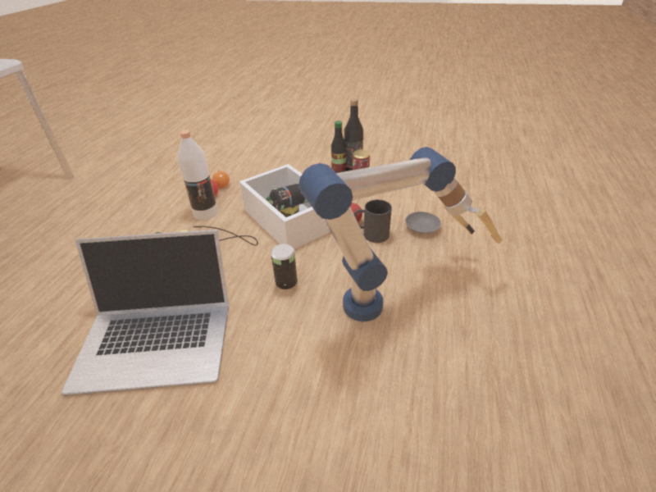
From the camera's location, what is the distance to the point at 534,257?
1.250 metres

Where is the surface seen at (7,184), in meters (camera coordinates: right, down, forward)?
(-1.320, -0.252, 1.678)

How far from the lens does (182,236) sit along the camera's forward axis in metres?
1.037

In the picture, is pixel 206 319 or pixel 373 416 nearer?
pixel 373 416

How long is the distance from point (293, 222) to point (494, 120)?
1371 millimetres

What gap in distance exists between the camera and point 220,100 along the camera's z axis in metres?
2.380

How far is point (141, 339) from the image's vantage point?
3.382 ft

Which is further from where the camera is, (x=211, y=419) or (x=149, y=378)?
(x=149, y=378)

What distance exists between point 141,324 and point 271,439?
0.480 m

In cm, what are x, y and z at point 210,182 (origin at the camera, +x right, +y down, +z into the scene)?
(-40.4, -21.8, 139.8)

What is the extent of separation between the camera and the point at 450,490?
75.7 cm

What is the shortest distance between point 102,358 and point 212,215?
2.028 feet

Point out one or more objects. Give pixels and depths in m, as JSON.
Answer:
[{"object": "jar", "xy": [286, 197], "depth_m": 1.318}, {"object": "can", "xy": [284, 266], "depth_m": 1.110}, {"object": "bottle", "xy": [196, 178], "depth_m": 1.344}, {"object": "laptop", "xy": [152, 312], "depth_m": 1.100}]

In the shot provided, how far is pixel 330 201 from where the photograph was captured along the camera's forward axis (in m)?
0.795

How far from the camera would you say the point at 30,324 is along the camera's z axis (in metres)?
1.095

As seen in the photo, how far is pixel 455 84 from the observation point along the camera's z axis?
2.498 metres

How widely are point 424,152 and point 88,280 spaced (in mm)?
925

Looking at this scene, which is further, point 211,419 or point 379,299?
point 379,299
